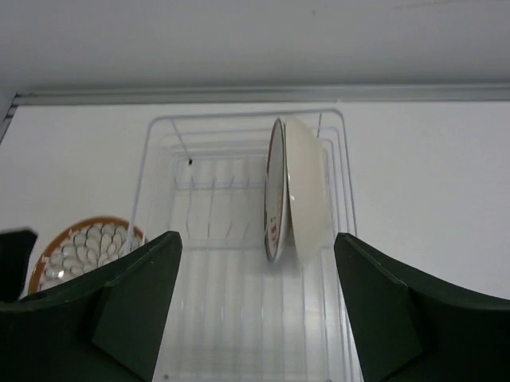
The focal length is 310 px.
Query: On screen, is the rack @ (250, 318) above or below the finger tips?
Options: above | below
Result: below
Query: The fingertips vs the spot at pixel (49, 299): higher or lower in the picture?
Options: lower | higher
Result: higher
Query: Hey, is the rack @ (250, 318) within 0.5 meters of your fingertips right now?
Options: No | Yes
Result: Yes
